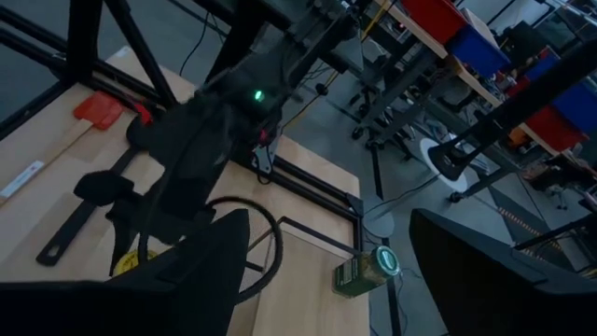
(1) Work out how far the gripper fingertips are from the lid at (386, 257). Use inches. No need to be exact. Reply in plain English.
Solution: Measured at the fingertips, my distance to the lid at (386, 257) is 14 inches.
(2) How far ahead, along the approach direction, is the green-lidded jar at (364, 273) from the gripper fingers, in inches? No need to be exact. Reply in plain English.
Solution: Along the tool axis, the green-lidded jar at (364, 273) sits beyond the tool tip by 10 inches.
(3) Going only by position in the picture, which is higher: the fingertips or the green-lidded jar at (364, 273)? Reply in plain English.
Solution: The fingertips are higher in the picture.
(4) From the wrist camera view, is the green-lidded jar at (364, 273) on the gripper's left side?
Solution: no
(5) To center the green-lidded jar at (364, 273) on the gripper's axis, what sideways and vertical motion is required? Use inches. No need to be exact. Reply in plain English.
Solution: The in-plane displacement from the gripper axis to the green-lidded jar at (364, 273) amounts to 3 inches to the right and 9 inches down.
